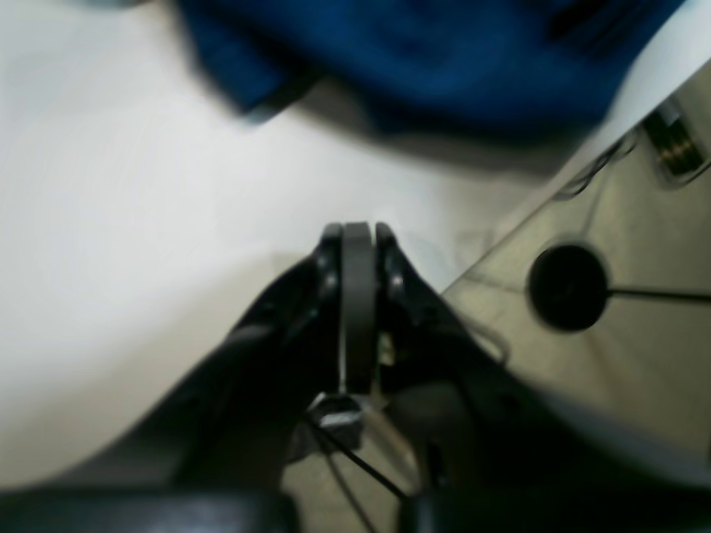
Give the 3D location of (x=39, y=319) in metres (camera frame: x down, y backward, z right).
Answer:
(0.017, -0.124, -0.099)

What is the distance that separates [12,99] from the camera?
122 mm

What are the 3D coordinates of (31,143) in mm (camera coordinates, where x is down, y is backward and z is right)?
(-38, -124, -100)

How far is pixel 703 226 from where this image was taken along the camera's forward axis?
0.82m

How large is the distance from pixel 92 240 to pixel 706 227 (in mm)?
1065

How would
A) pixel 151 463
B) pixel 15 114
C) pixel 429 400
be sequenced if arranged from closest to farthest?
1. pixel 151 463
2. pixel 429 400
3. pixel 15 114

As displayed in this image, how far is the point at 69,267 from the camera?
0.13 m

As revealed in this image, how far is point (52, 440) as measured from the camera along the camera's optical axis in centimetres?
12.5

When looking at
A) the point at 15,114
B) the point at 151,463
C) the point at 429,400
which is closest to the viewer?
the point at 151,463

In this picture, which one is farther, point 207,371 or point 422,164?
point 422,164

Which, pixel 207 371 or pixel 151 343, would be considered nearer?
pixel 207 371

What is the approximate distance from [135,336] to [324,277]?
75 millimetres

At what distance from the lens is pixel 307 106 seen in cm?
13.8

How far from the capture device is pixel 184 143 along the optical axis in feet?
0.43

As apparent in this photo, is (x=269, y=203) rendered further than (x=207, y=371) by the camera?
Yes

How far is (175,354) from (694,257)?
1020 mm

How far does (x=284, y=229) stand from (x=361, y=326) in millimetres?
56

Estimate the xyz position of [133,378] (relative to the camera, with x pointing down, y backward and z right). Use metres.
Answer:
(0.036, -0.129, -0.072)

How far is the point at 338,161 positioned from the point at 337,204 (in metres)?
0.01

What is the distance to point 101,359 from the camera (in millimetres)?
127

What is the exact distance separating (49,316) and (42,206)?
34 millimetres

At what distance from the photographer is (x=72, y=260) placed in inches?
4.96

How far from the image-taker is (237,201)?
0.13m
